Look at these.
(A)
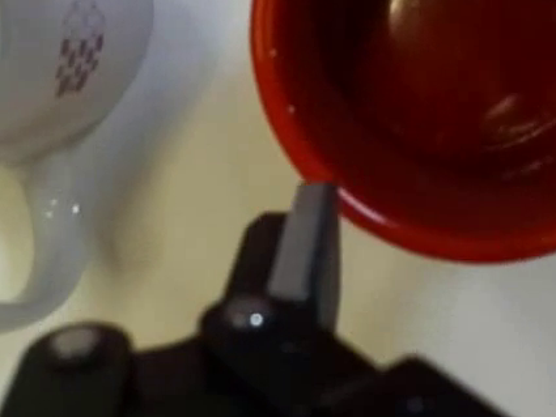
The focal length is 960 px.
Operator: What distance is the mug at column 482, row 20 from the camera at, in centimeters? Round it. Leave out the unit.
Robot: 26
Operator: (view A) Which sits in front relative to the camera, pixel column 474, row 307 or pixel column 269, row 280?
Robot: pixel column 269, row 280
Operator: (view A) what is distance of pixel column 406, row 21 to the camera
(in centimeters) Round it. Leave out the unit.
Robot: 26
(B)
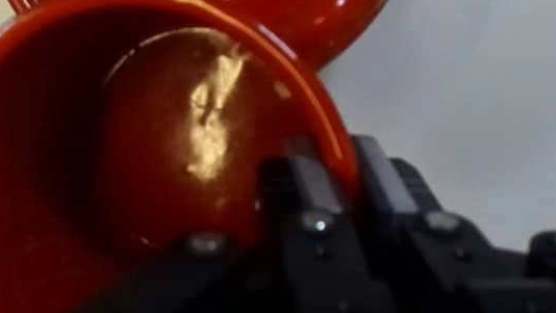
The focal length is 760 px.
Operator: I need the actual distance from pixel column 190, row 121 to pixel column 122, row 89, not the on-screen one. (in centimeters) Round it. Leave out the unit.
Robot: 2
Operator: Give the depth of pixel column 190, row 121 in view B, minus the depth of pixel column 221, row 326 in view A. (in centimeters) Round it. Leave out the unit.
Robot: 11
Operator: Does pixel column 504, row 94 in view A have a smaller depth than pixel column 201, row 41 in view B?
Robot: no
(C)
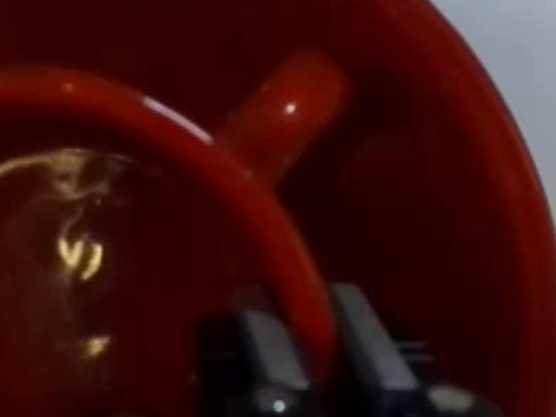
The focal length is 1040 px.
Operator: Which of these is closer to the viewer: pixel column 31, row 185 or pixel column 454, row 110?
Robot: pixel column 454, row 110
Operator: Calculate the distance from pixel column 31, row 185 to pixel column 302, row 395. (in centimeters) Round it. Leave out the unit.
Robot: 11
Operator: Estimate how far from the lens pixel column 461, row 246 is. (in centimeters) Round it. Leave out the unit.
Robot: 19
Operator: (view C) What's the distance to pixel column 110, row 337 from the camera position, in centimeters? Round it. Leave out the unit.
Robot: 23
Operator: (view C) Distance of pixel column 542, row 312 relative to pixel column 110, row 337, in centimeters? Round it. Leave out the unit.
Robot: 9
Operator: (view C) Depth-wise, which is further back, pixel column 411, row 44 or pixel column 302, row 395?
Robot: pixel column 411, row 44
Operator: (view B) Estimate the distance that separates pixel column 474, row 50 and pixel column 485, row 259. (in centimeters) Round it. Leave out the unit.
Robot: 22
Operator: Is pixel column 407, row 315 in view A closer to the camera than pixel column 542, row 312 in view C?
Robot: no
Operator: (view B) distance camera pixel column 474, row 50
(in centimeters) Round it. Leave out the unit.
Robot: 33
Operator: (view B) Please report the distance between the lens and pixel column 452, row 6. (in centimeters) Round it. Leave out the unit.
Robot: 33
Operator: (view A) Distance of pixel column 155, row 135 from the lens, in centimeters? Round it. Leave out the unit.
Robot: 29
